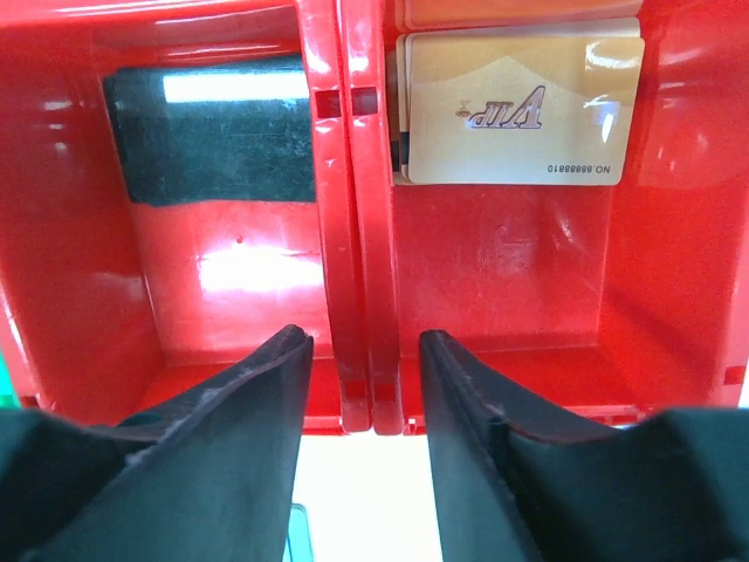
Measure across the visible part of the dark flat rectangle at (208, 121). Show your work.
Real span ≈ 5.2 cm
Opposite edges: (204, 67), (215, 200)
Span in the image = √((215 - 204)² + (200 - 67)²) = 133 px
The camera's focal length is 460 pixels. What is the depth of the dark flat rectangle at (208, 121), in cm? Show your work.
Depth = focal length × real span / span in the image = 460 × 5.2 / 133 = 18.0 cm
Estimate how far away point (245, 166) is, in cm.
18.8
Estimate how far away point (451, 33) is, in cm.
16.4
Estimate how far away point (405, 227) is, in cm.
20.3
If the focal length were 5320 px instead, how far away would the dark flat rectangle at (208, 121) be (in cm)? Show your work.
Depth = focal length × real span / span in the image = 5320 × 5.2 / 133 = 208.0 cm
